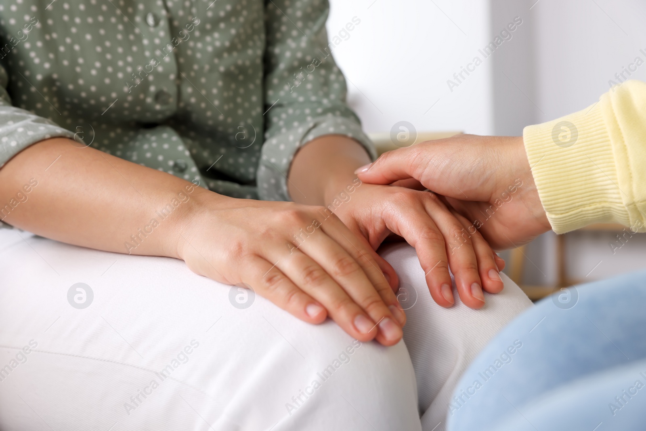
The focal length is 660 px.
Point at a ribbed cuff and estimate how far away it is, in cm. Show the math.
Location: (577, 169)
Edges: (567, 116), (586, 225)
Apparent span = sqrt((586 - 567)^2 + (225 - 116)^2) = 111 px
Physical span: about 7.5 cm
Distance = focal length * physical span / apparent span = 660 * 7.5 / 111 = 44.6 cm
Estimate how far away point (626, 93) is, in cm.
43.6
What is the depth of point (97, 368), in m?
0.39
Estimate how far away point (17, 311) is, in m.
0.41
